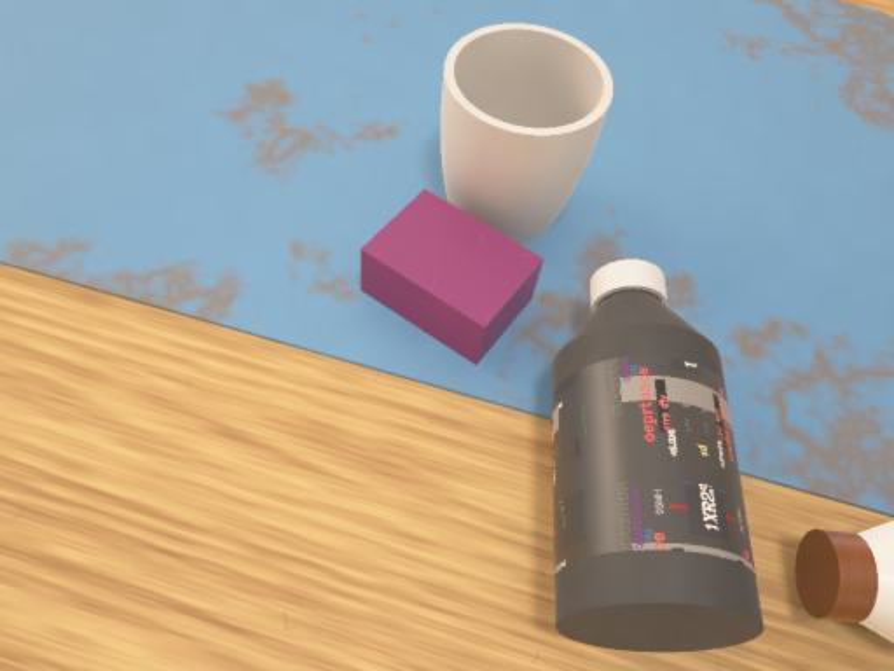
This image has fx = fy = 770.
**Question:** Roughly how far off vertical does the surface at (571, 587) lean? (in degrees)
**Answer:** 20

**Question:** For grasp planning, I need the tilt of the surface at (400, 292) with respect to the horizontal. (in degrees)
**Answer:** 90

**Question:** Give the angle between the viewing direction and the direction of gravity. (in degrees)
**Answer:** 34

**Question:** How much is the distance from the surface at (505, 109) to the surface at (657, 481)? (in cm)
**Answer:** 20.5

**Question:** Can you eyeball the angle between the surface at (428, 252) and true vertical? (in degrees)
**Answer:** 90

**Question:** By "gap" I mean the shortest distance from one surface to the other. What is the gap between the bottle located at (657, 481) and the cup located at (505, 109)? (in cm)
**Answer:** 4.2

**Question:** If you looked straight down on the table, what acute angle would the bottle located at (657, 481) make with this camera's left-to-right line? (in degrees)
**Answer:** 86

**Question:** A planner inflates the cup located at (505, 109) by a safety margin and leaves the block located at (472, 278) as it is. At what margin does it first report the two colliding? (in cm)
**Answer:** 0.8

